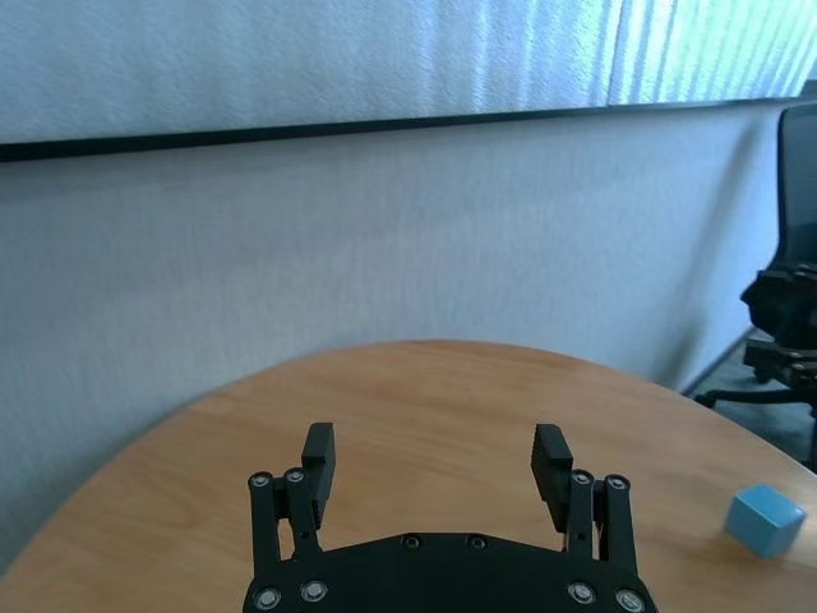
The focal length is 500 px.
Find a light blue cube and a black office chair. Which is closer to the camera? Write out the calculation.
Light blue cube: pixel (766, 519), depth ≈ 32.2 cm
Black office chair: pixel (785, 321), depth ≈ 137.6 cm
Depths: 32.2 < 137.6
Closer to the camera: light blue cube
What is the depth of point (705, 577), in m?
0.317
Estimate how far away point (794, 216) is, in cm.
136.0
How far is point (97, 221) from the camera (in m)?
0.391
